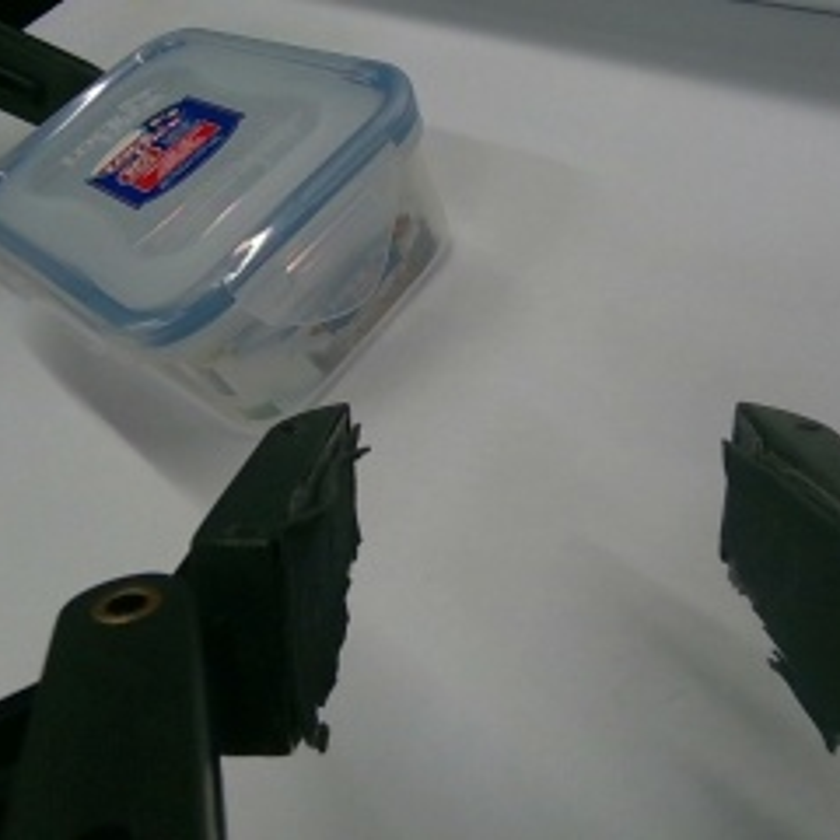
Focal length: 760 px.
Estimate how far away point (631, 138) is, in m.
0.224
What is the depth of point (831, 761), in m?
0.124
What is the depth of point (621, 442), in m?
0.169
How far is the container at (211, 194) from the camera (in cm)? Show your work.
True span ≈ 9.5 cm
Edges: (100, 346), (360, 57)
Span in pixels = √((360 − 100)² + (346 − 57)²) = 389 px
Distance from the camera = focal length × true span / span in pixels = 760 × 9.5 / 389 = 18.6 cm
